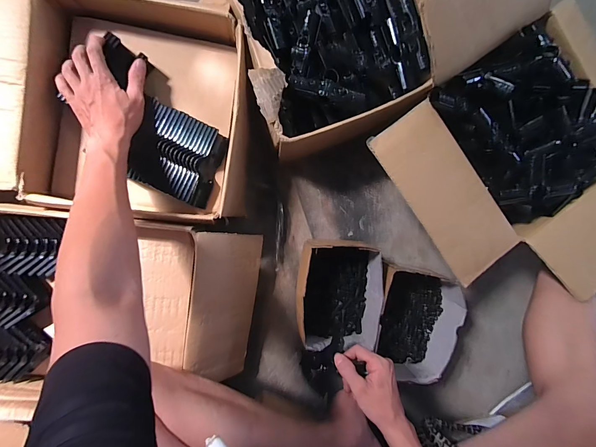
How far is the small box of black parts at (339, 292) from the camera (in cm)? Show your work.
Opposite edges: (342, 240), (342, 350)
Real size ≈ 21.5 cm
Apparent size = 350 - 240 = 110 px
Focal length ≈ 310 px
Depth = focal length × real size / apparent size = 310 × 21.5 / 110 = 60.6 cm
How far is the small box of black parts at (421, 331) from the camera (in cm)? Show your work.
Opposite edges: (420, 272), (420, 384)
Real size ≈ 22.9 cm
Apparent size = 384 - 272 = 112 px
Depth = focal length × real size / apparent size = 310 × 22.9 / 112 = 63.4 cm
